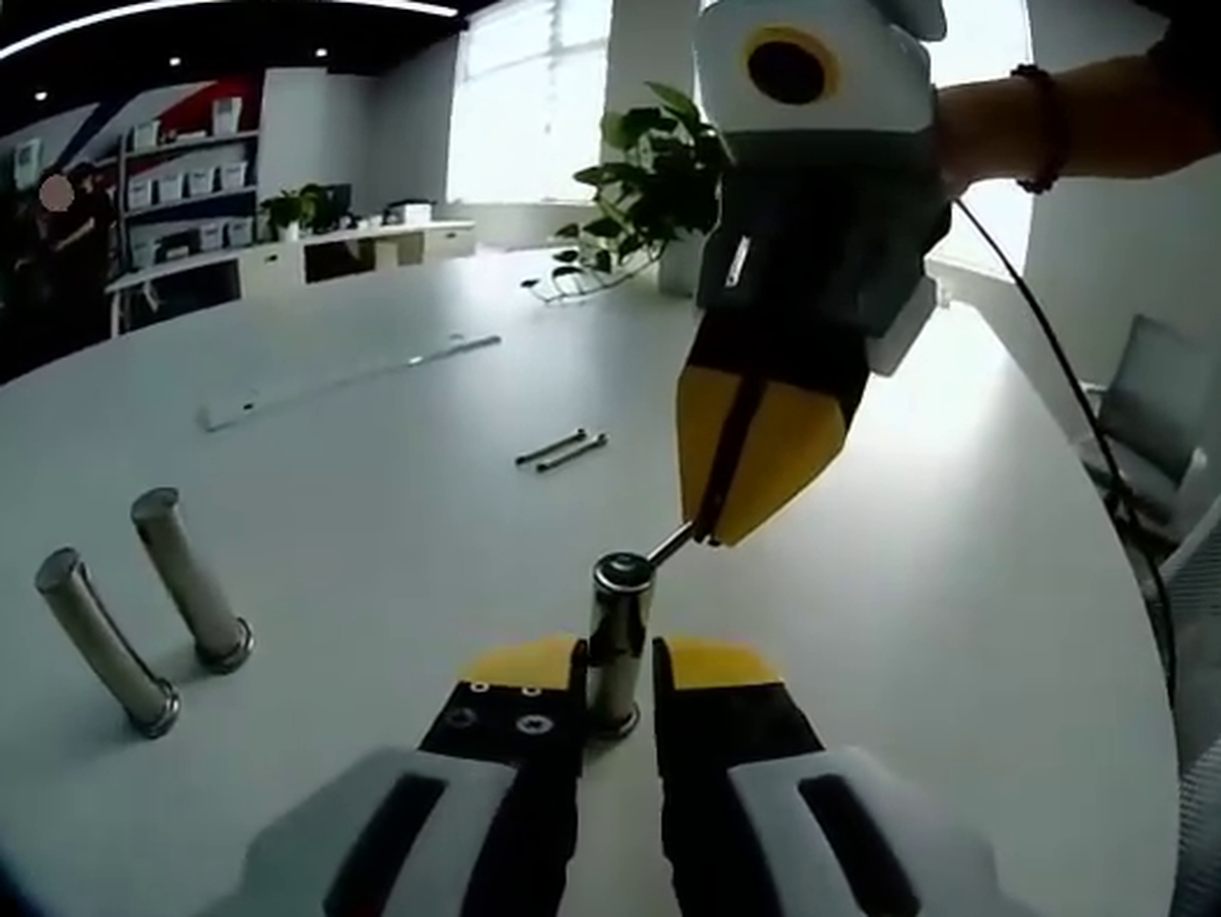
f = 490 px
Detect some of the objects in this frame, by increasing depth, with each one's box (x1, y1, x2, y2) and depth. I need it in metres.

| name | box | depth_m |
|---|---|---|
| green potted plant | [552, 81, 727, 295] | 0.686 |
| white cabinet | [237, 241, 306, 299] | 2.199 |
| green potted plant | [260, 183, 330, 241] | 2.553 |

